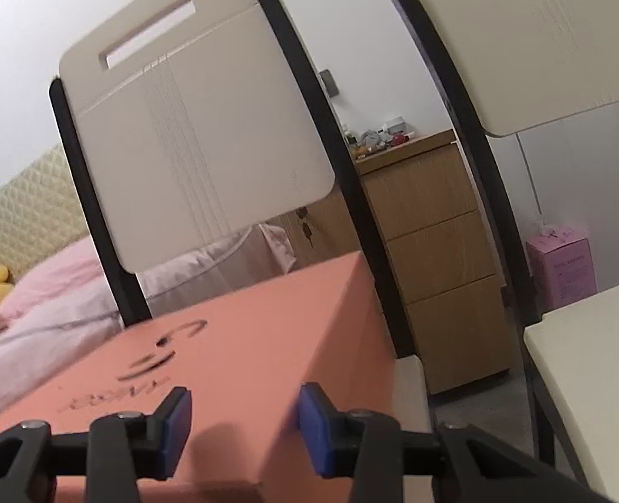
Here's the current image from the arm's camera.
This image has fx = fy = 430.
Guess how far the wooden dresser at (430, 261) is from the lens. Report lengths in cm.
90.4 cm

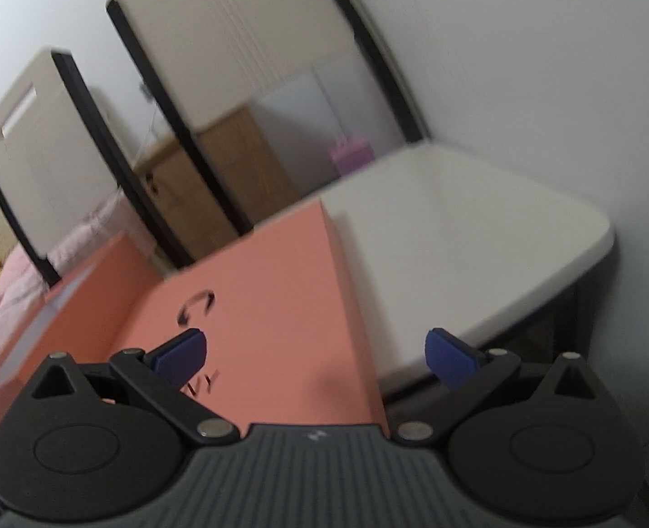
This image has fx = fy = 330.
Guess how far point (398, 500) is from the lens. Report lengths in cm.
4.0 cm

